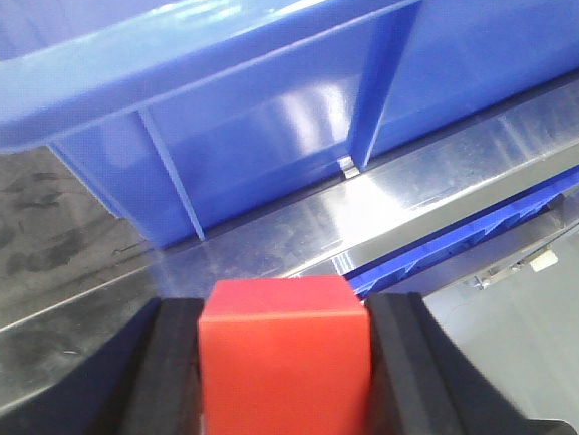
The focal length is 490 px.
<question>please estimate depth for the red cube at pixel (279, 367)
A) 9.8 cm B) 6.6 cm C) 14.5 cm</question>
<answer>A</answer>
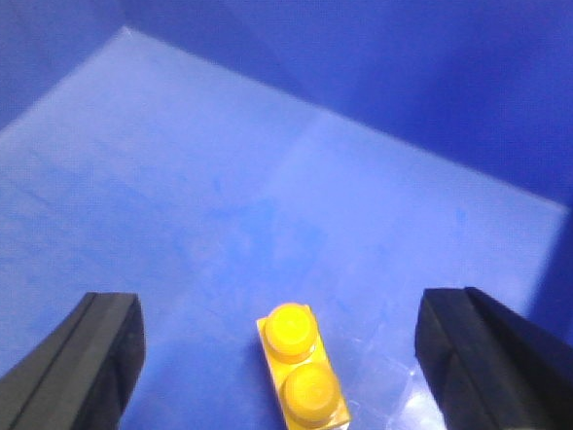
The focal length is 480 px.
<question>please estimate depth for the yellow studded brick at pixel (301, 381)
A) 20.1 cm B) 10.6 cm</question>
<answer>A</answer>
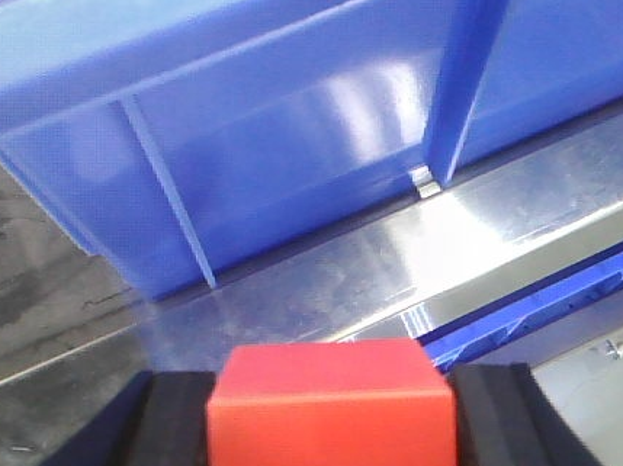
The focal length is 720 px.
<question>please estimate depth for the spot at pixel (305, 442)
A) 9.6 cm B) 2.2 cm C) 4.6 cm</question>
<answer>A</answer>
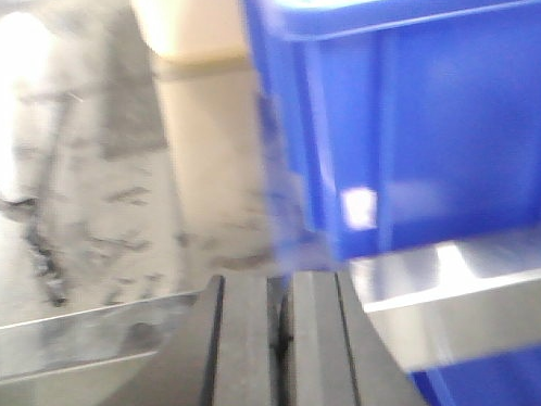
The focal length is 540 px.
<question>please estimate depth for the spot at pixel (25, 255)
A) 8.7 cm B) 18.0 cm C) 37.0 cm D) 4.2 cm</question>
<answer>C</answer>
